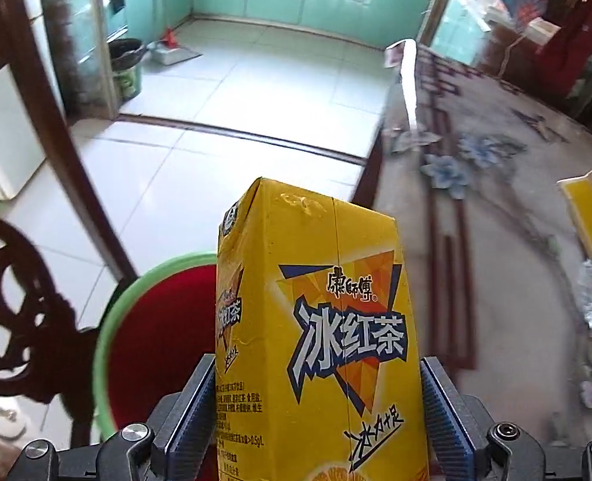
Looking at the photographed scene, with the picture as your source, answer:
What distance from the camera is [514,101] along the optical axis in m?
0.530

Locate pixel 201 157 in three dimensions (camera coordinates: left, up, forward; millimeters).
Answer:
(375, 332, 1366)

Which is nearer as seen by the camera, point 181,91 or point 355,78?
point 181,91

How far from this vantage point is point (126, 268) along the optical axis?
47.9cm

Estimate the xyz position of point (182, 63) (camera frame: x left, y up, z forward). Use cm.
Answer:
(66.0, 102.3, 181.5)

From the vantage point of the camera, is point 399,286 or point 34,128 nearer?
point 399,286

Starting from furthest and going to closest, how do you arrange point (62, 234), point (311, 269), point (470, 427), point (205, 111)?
point (205, 111), point (62, 234), point (311, 269), point (470, 427)

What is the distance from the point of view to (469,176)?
1.179 ft

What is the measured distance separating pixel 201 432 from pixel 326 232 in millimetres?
67

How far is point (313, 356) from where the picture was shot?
86mm

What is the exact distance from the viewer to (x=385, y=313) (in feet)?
0.335

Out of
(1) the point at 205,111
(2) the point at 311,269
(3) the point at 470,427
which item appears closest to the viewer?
(3) the point at 470,427

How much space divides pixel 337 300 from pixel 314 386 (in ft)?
0.080

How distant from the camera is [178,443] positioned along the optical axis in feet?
0.232

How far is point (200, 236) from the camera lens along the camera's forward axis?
1148 mm

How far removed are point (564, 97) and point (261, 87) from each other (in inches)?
54.94

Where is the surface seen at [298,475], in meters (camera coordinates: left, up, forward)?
(0.000, -0.054, 0.070)

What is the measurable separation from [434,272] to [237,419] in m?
0.232

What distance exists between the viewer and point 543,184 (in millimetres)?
388

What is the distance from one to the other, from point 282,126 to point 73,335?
1.339 meters

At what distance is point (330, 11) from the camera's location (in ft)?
7.000

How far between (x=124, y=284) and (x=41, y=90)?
315mm

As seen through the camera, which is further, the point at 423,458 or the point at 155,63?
the point at 155,63
